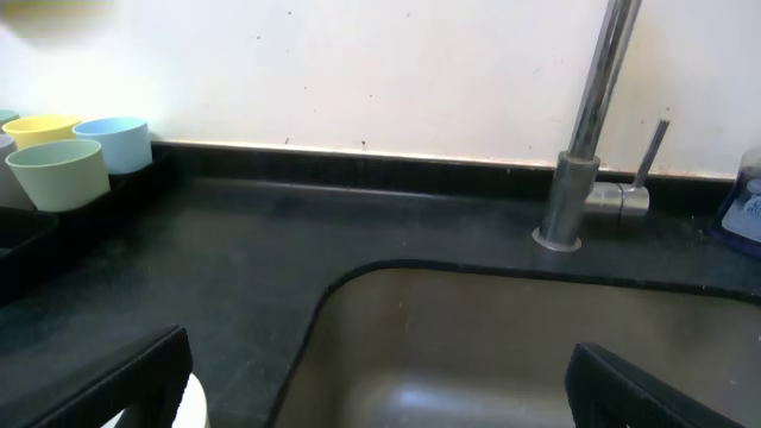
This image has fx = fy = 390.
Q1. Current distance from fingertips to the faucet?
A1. 13.3 inches

